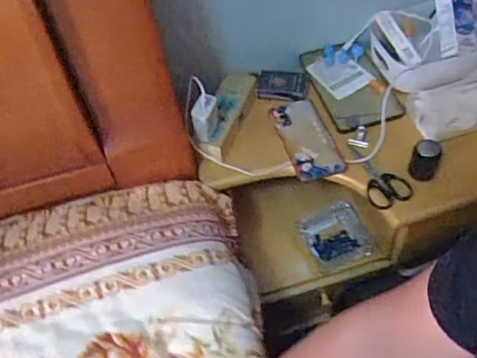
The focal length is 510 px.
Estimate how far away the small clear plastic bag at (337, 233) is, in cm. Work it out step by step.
Opposite edges: (332, 204), (359, 259)
True size ≈ 10.6 cm
Apparent size = √((359 - 332)² + (259 - 204)²) = 61 px
Depth = focal length × true size / apparent size = 510 × 10.6 / 61 = 88.6 cm
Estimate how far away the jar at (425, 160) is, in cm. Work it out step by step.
Opposite edges: (431, 140), (419, 181)
True size ≈ 6.2 cm
Apparent size = √((431 - 419)² + (181 - 140)²) = 43 px
Depth = focal length × true size / apparent size = 510 × 6.2 / 43 = 73.5 cm
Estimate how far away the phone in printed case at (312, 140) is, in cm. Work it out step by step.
Opposite edges: (290, 102), (325, 177)
True size ≈ 13.3 cm
Apparent size = √((325 - 290)² + (177 - 102)²) = 83 px
Depth = focal length × true size / apparent size = 510 × 13.3 / 83 = 81.7 cm
